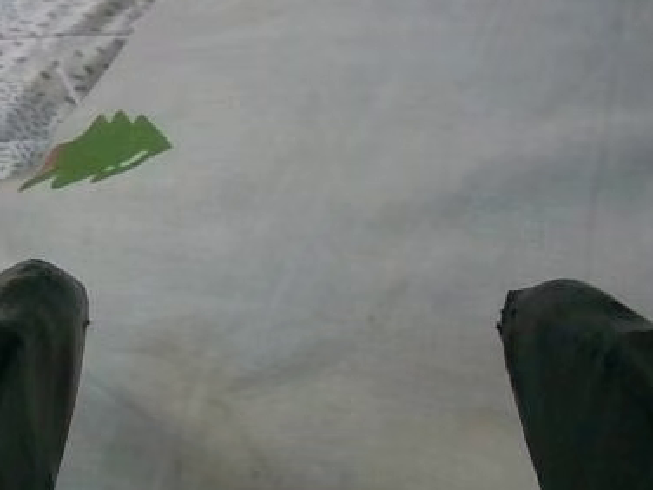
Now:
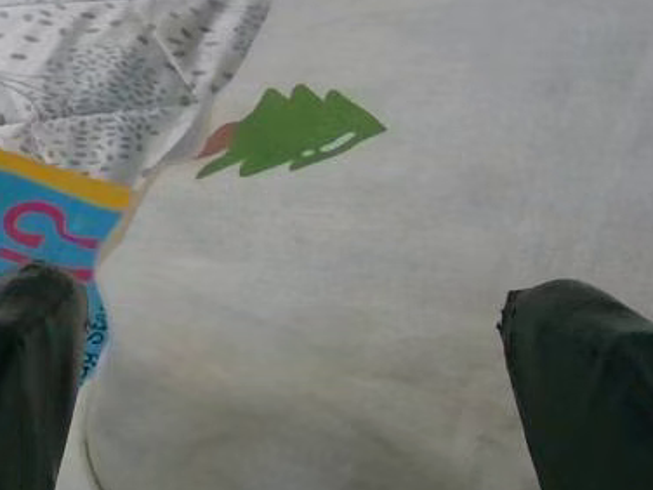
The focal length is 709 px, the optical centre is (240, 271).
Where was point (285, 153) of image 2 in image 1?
[92, 169]
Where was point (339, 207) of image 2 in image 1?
[123, 213]
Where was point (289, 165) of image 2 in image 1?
[91, 179]
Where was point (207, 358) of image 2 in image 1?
hidden
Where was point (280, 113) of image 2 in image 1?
[100, 135]
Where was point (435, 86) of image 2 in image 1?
[221, 111]
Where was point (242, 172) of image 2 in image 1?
[53, 186]
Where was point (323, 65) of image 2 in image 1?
[142, 94]
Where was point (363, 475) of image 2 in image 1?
[118, 435]
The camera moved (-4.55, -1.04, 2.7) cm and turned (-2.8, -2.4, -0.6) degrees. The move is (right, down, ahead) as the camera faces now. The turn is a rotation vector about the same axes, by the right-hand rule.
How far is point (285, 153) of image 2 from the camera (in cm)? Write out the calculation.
In image 1: (92, 169)
Lens distortion: small
Without the rotation = (92, 169) rotated by (2.8, 2.4, 0.6) degrees = (123, 133)
Disparity in x = 123 − 285 = -162 px
Pixels from centre = 123 − 240 = -117 px
Depth = (focal length × move right − pixels from centre × move ahead) / disparity = (709 × (-4.55) − (-117) × 2.7) / (-162) = (-3225.95 − (-315.9)) / (-162) = -2910.05 / (-162) = 18.0 cm
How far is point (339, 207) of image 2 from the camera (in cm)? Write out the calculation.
In image 1: (123, 213)
Lens distortion: small
Without the rotation = (123, 213) rotated by (2.8, 2.4, 0.6) degrees = (154, 177)
Disparity in x = 154 − 339 = -185 px
Pixels from centre = 154 − 240 = -86 px
Depth = (focal length × move right − pixels from centre × move ahead) / disparity = (709 × (-4.55) − (-86) × 2.7) / (-185) = (-3225.95 − (-232.2)) / (-185) = -2993.75 / (-185) = 16.2 cm
